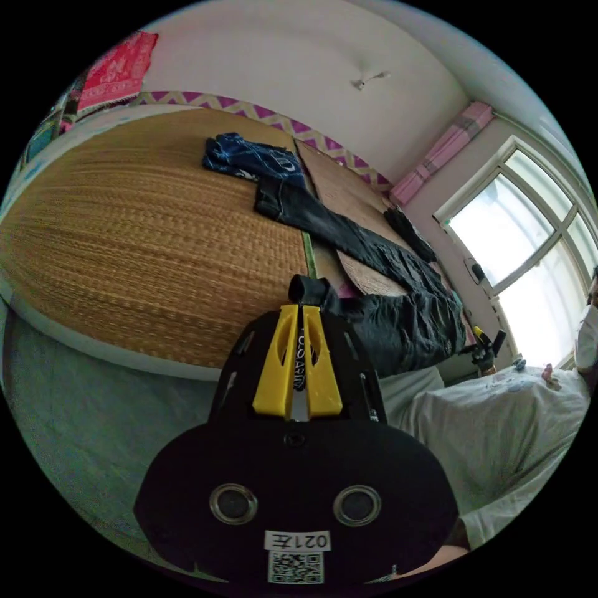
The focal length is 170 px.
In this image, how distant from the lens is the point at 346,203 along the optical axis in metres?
0.776

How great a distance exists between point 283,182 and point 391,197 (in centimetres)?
261.2

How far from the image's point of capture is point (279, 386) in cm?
7.0

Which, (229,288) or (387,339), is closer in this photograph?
(229,288)

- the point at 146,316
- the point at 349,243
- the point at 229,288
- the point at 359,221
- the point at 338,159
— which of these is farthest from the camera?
the point at 338,159

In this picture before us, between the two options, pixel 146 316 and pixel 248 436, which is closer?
pixel 248 436

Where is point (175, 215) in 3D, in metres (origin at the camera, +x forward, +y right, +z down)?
(0.239, -0.223, -0.158)

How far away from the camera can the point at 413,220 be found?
6.426 ft

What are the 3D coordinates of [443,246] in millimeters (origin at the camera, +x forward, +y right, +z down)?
(1658, 1723, -719)

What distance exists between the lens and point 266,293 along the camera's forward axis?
259 millimetres

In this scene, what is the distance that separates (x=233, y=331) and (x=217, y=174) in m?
0.434

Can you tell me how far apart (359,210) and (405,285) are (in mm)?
488

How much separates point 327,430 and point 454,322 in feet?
3.469

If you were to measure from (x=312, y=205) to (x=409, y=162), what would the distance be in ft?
9.041

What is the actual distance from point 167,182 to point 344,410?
19.36 inches

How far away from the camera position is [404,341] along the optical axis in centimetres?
42.1

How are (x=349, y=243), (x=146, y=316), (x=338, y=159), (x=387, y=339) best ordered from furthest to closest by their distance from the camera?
1. (x=338, y=159)
2. (x=349, y=243)
3. (x=387, y=339)
4. (x=146, y=316)

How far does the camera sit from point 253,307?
0.778 ft

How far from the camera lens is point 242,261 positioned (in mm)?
265

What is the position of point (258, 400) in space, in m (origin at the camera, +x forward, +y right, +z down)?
(0.064, -0.018, 0.038)

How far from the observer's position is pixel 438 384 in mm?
799

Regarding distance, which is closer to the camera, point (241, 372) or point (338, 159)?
point (241, 372)

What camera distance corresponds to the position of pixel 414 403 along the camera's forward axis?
0.517m
